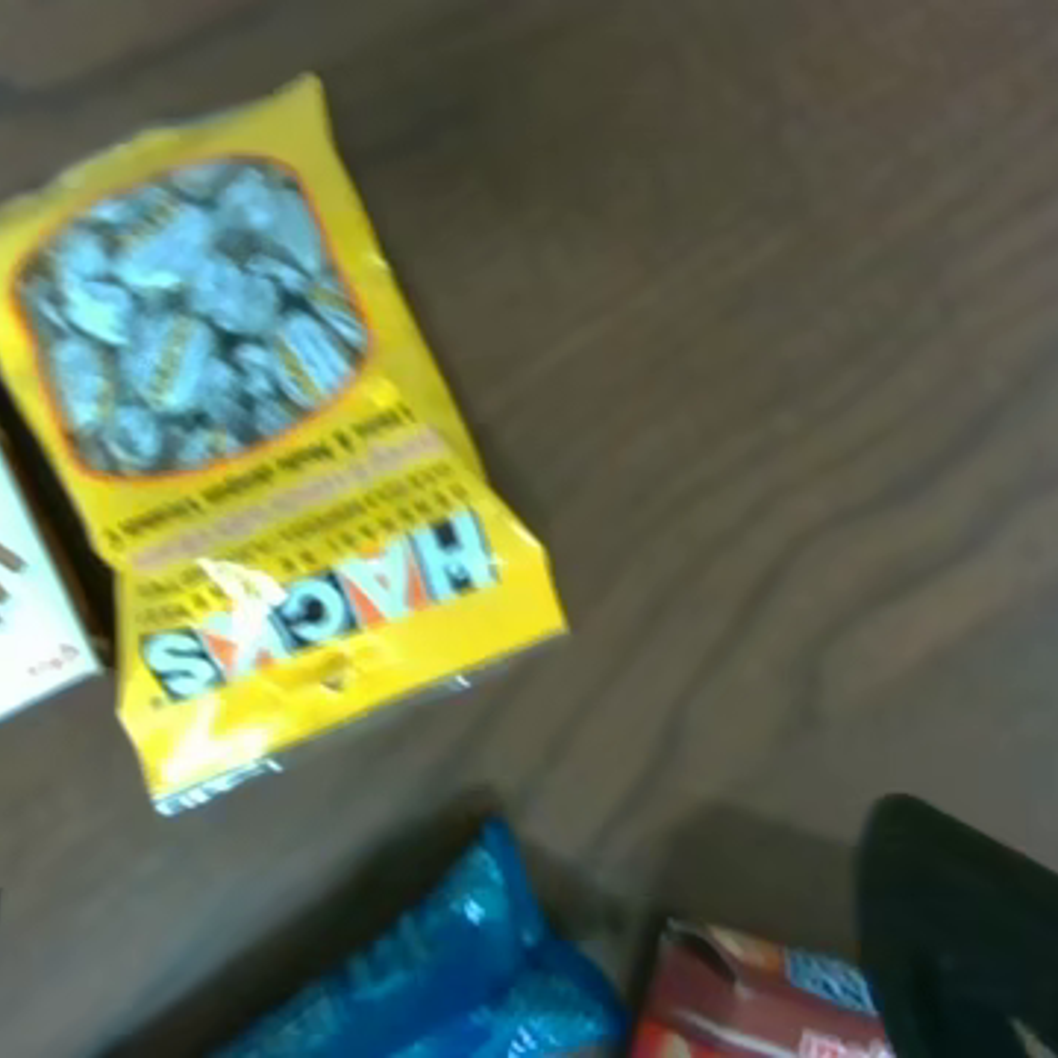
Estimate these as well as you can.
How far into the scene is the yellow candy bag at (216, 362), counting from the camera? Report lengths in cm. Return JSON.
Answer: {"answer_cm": 23.9}
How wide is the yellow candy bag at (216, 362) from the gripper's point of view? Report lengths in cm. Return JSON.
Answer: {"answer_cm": 9.5}
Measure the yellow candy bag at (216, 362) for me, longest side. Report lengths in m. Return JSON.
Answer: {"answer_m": 0.163}
